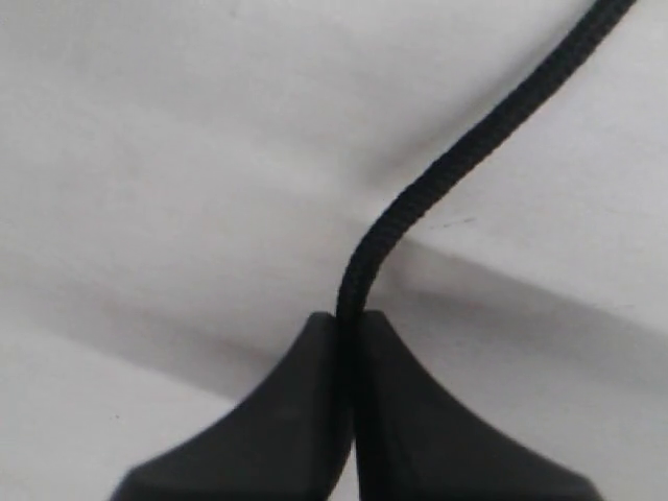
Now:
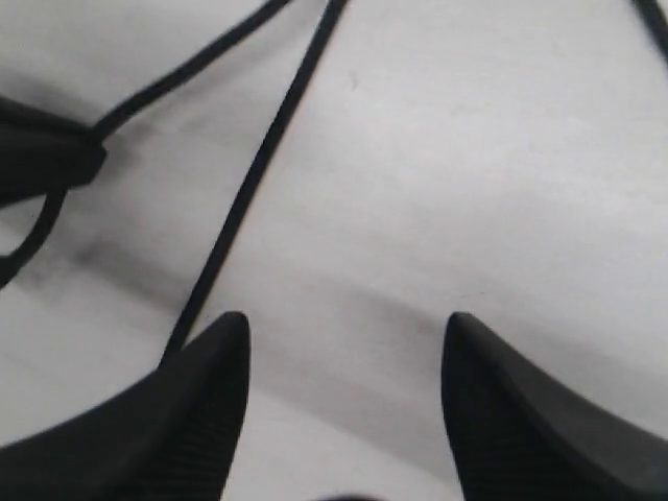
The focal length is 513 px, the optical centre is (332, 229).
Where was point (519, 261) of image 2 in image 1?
[526, 176]
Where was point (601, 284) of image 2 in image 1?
[647, 207]
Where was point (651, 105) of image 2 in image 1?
out of view
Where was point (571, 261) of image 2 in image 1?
[606, 174]
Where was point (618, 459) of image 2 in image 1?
on the gripper
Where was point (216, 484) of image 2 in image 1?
on the gripper
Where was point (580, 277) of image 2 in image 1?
[617, 197]
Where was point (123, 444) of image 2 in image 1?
on the gripper
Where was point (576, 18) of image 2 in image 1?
out of view
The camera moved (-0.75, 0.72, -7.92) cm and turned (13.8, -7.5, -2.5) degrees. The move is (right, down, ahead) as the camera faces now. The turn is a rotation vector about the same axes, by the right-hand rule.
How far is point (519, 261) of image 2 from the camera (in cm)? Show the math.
In image 1: (526, 176)
Lens distortion: small
Without the rotation = (526, 176) rotated by (-13.8, 7.5, 2.5) degrees = (609, 312)
Shift in x = 609 - 519 = 90 px
Pixels from centre = 609 - 332 = 277 px
Depth = (focal length * move right - pixels from centre * move ahead) / shift = (513 * (-0.75) - 277 * (-7.92)) / 90 = (-384.75 - (-2193.84)) / 90 = 1809.09 / 90 = 20.1 cm
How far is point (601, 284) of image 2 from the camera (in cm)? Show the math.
In image 1: (647, 207)
Lens distortion: small
Without the rotation = (647, 207) rotated by (-13.8, 7.5, 2.5) degrees = (755, 353)
Shift in x = 755 - 601 = 154 px
Pixels from centre = 755 - 332 = 423 px
Depth = (focal length * move right - pixels from centre * move ahead) / shift = (513 * (-0.75) - 423 * (-7.92)) / 154 = (-384.75 - (-3350.16)) / 154 = 2965.41 / 154 = 19.3 cm
